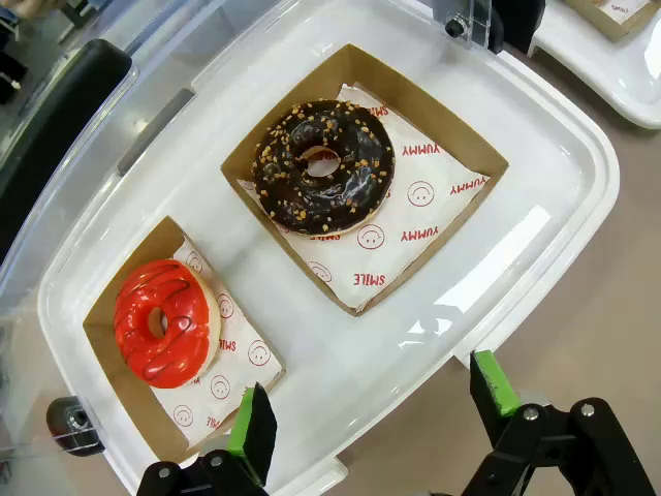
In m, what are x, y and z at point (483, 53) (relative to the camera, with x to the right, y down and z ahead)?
(0.111, -0.144, 0.228)

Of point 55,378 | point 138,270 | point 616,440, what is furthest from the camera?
point 55,378

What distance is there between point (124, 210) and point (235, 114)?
128 millimetres

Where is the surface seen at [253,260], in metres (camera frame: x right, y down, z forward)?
(-0.053, 0.005, 0.259)

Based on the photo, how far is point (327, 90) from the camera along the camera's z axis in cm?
25.1

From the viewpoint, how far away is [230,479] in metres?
0.083

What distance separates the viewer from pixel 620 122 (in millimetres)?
217

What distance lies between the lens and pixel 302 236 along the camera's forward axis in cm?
25.2

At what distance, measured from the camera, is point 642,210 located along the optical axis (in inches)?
8.14

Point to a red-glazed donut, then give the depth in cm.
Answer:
[161, 322], 24.7 cm

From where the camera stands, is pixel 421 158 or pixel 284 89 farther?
pixel 284 89

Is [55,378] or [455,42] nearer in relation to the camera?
[455,42]

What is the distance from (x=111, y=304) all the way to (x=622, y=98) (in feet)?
1.398

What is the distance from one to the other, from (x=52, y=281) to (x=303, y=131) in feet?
0.937

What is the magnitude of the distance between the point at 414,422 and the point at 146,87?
1.072ft

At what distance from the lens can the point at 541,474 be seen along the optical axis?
0.201 m

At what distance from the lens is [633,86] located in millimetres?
208

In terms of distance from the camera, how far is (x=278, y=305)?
25.1 cm
